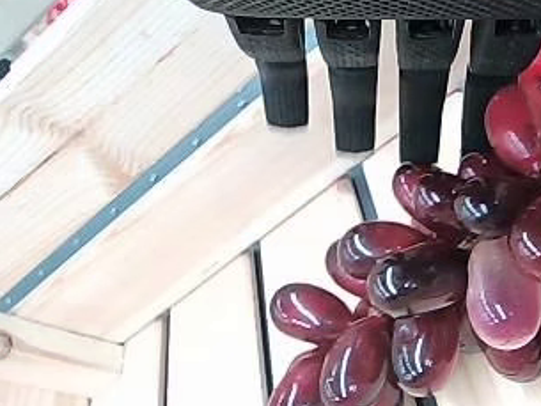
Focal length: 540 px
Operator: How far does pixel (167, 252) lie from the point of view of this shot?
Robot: 12.5 inches.
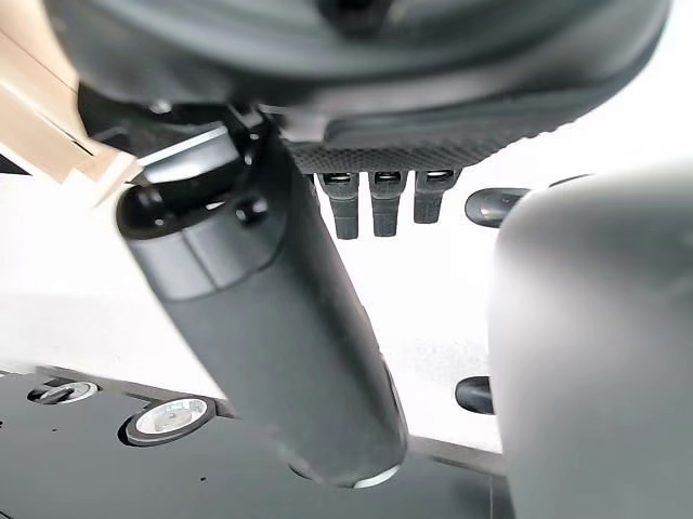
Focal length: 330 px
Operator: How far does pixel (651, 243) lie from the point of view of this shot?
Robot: 5.0 inches.
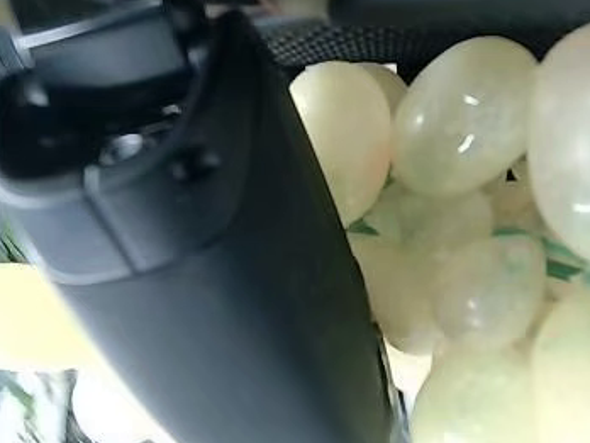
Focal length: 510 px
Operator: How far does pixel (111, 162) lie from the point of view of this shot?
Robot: 2.4 inches.
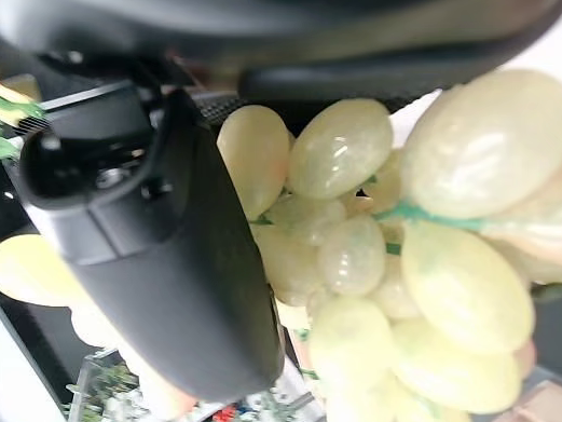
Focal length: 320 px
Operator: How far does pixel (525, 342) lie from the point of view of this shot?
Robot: 3.6 inches.
